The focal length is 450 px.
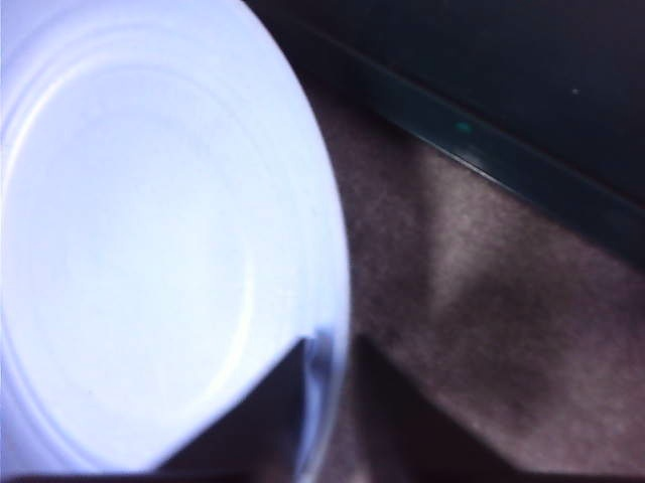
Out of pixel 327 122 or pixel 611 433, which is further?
pixel 327 122

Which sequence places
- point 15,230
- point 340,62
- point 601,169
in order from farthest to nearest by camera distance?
1. point 15,230
2. point 340,62
3. point 601,169

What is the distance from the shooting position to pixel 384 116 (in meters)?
0.119

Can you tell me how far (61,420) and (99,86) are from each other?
0.116m

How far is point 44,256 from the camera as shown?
0.528 feet

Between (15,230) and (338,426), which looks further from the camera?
(15,230)

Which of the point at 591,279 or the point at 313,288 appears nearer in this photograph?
the point at 591,279

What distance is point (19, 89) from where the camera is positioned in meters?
0.162

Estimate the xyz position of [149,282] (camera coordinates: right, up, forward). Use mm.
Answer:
(-58, -14, 147)

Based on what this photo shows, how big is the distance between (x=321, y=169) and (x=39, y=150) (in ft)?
0.347

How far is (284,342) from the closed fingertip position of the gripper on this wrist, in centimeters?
1.6

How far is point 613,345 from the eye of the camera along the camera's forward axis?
0.102m

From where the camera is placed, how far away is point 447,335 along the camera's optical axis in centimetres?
11.8

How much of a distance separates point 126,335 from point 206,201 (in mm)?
54

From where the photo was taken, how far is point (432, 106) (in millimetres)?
112

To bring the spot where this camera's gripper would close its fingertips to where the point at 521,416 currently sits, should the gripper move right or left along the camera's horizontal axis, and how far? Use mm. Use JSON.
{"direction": "right", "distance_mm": 45}

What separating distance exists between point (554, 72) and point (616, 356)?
2.55 inches

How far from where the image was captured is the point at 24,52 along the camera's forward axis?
0.159 m

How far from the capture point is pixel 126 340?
15.1 cm

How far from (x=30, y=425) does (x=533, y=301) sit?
172 millimetres

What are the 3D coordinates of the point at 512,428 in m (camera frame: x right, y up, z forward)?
(0.045, -0.046, 0.112)

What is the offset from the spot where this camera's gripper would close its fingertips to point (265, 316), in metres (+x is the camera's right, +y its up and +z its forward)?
(-0.020, 0.007, 0.010)

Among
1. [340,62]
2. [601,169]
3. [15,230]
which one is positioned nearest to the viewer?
[601,169]

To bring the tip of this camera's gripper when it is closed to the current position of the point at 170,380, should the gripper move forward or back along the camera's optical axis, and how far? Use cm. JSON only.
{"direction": "forward", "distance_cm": 2.2}

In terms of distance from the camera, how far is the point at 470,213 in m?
0.114

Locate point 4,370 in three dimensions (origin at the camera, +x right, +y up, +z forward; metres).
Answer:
(-0.118, -0.048, 0.165)

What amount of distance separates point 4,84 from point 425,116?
151 mm
